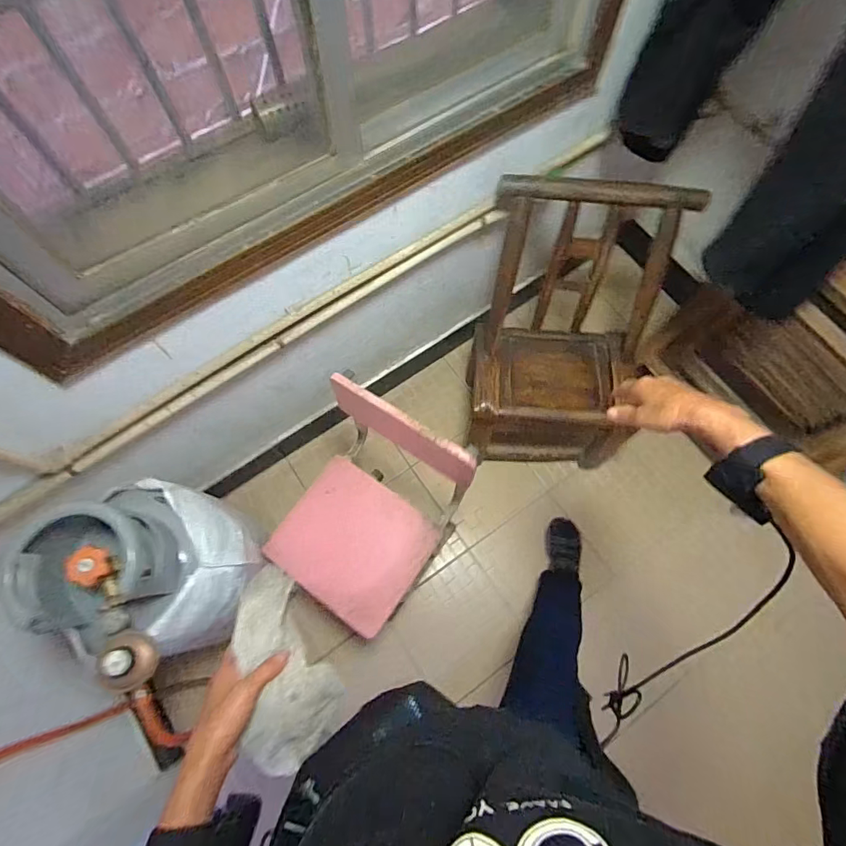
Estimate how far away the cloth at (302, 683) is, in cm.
52.7
